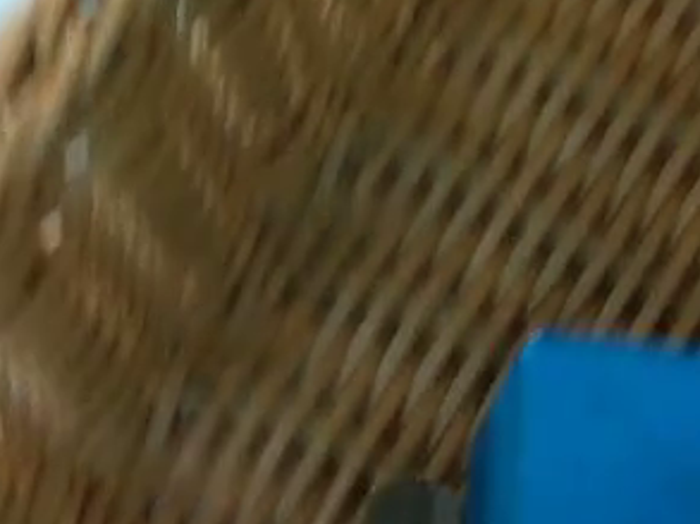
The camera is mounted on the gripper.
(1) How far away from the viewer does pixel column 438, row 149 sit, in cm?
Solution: 22.9 cm.
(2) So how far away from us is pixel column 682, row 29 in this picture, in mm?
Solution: 242 mm.
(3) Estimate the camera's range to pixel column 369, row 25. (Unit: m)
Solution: 0.226 m.
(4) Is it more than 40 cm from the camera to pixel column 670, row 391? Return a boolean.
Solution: False
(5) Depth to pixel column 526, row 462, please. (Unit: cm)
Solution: 16.2 cm.
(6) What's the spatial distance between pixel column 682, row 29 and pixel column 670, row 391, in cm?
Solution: 9.6 cm.
